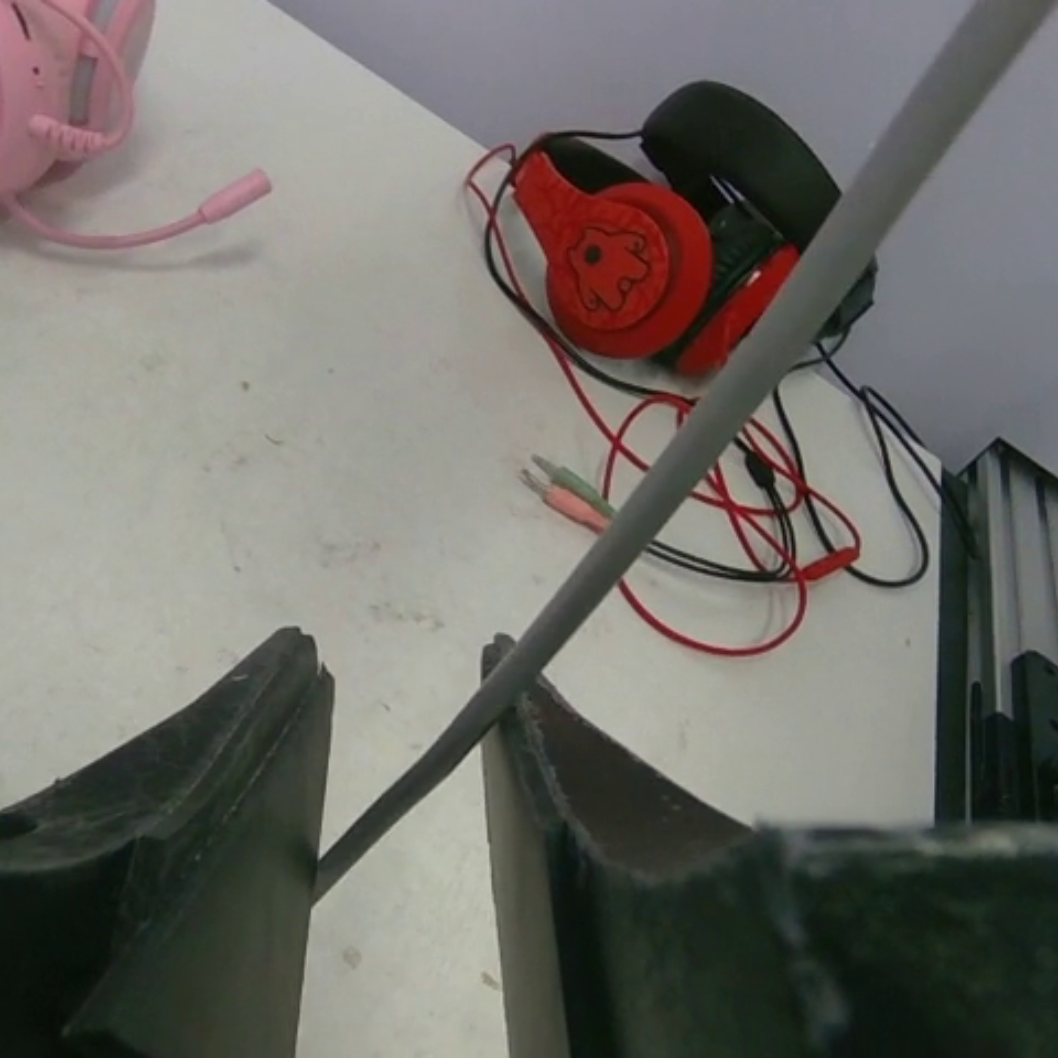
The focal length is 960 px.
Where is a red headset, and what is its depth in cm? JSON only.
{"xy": [671, 254], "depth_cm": 45.7}
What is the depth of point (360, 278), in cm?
46.3
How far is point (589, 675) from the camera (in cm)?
36.7
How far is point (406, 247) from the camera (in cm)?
49.7
